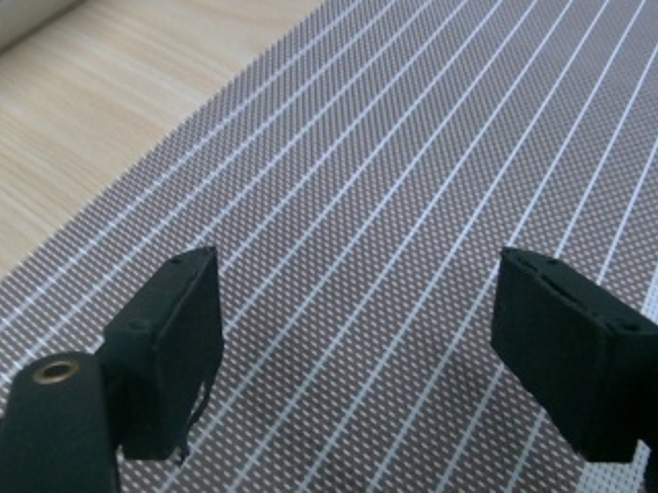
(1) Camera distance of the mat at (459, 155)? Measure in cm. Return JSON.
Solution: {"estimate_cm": 14.9}
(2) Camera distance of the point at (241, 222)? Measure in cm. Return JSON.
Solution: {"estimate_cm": 13.5}
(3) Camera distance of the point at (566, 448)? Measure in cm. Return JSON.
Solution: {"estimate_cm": 10.5}
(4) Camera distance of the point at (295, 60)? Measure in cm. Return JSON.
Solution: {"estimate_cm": 17.3}
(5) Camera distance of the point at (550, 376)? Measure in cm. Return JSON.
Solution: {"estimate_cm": 7.8}
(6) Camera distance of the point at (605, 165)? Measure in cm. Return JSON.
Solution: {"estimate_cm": 14.8}
